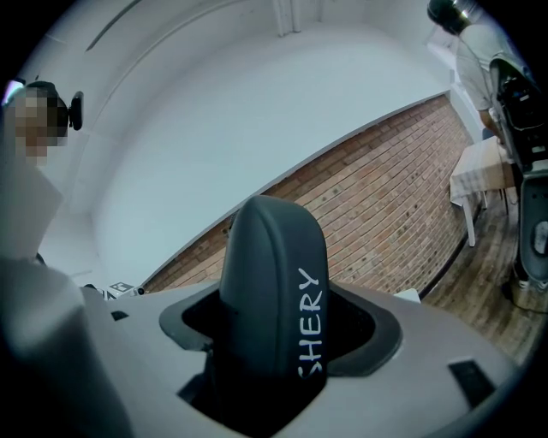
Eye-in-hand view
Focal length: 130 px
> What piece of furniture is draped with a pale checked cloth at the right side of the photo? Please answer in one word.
Table
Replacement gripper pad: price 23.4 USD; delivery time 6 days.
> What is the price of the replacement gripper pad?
23.4 USD
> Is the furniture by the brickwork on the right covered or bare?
Covered with a cloth
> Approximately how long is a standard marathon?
About 42.2 kilometres
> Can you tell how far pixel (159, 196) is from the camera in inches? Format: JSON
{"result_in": 29.4}
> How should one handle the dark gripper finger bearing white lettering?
Keep hands clear of it while it is moving, and avoid scraping its lettered surface.
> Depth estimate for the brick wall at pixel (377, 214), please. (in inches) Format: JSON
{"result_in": 27.4}
